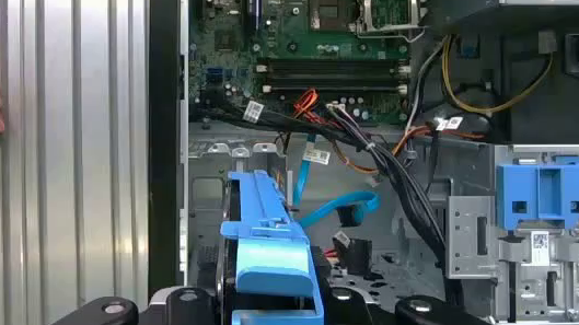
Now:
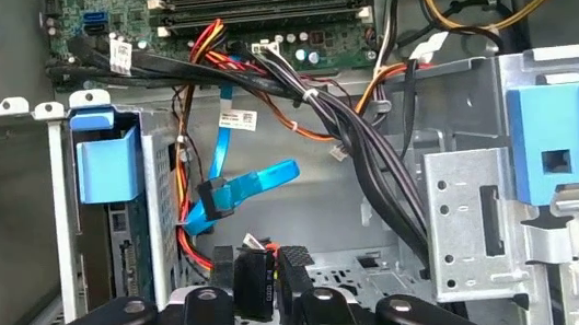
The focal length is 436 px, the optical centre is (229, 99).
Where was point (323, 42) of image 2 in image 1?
[372, 104]
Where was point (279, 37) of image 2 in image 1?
[344, 99]
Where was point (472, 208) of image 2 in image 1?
[472, 228]
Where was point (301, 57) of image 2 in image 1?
[357, 114]
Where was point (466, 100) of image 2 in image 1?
[472, 165]
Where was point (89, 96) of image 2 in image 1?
[263, 146]
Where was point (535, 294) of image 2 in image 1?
[501, 278]
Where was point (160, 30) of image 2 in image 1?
[265, 87]
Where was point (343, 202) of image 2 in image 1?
[372, 216]
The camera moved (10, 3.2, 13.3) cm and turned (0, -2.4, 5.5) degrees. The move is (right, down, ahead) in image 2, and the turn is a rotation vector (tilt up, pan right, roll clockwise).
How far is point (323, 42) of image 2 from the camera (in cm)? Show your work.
In image 1: (372, 104)
Lens distortion: small
Corrected for the turn = (372, 104) rotated by (0, 2.4, -5.5) degrees = (392, 89)
Parallax in x = 392 - 323 = 69 px
Pixels from centre = 392 - 229 = 163 px
Depth = (focal length × move right - pixels from centre × move ahead) / parallax = (436 × 10 - 163 × 13.3) / 69 = (4360 - 2167.9) / 69 = 2192.1 / 69 = 31.8 cm
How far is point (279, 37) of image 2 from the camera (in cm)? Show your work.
In image 1: (344, 99)
Lens distortion: small
Corrected for the turn = (344, 99) rotated by (0, 2.4, -5.5) degrees = (363, 87)
Parallax in x = 363 - 279 = 84 px
Pixels from centre = 363 - 229 = 134 px
Depth = (focal length × move right - pixels from centre × move ahead) / parallax = (436 × 10 - 134 × 13.3) / 84 = (4360 - 1782.2) / 84 = 2577.8 / 84 = 30.7 cm
